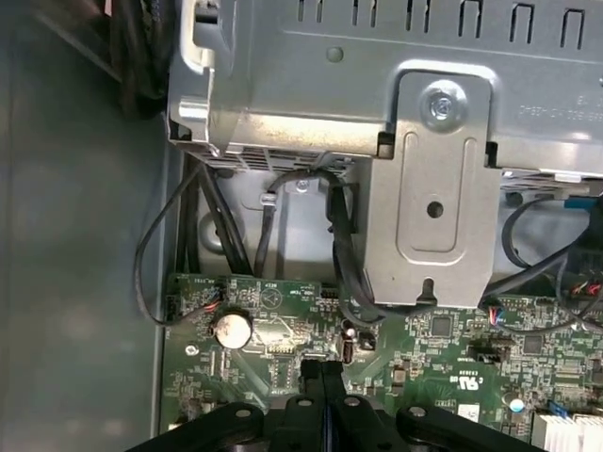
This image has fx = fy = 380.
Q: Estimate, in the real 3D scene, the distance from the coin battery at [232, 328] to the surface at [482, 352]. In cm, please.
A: 14.9 centimeters
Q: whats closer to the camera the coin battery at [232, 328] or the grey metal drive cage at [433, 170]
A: the grey metal drive cage
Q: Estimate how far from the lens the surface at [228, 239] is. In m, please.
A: 0.222 meters
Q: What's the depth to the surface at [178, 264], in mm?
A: 223 millimeters
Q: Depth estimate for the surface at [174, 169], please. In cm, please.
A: 20.7 centimeters
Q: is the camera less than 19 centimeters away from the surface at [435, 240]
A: yes
